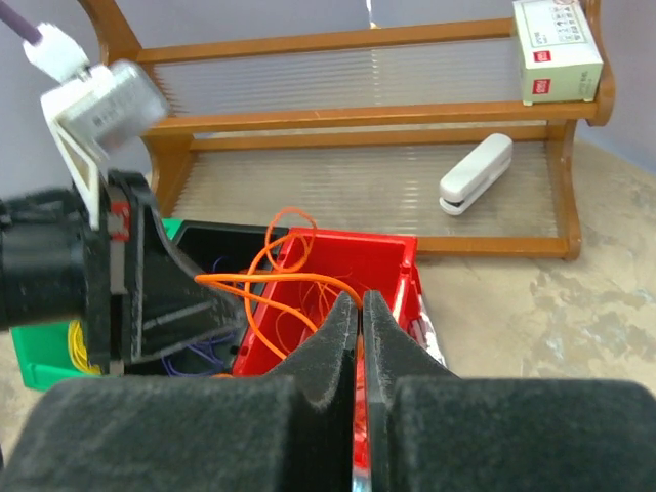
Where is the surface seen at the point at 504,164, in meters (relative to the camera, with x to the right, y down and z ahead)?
(0.198, -0.091, 0.484)

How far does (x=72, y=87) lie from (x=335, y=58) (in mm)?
309

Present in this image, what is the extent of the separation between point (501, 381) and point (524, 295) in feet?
1.403

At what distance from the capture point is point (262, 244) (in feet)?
1.422

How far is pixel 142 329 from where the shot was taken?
0.878 ft

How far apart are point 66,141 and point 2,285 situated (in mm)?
73

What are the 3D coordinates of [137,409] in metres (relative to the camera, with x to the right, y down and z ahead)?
(-0.014, 0.012, 0.034)

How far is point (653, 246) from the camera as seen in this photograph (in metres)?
0.418

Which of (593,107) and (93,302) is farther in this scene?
(593,107)

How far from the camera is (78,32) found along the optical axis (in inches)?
22.23

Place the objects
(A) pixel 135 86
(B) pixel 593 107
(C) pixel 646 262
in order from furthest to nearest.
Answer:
1. (C) pixel 646 262
2. (B) pixel 593 107
3. (A) pixel 135 86

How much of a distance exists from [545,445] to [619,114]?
565 mm

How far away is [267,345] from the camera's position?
0.366 m

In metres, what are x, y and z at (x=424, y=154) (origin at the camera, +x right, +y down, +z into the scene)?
(0.122, -0.115, 0.551)

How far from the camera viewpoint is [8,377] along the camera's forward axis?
0.502 metres

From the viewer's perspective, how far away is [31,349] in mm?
444

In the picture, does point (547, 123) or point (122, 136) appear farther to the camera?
point (547, 123)

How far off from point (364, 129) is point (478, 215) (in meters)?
0.202

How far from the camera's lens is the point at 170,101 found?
482mm

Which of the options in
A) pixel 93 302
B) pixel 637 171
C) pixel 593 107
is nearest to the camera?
pixel 93 302

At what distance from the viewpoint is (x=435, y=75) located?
414mm

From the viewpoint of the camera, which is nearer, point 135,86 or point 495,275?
point 135,86

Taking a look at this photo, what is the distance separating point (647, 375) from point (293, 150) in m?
0.477
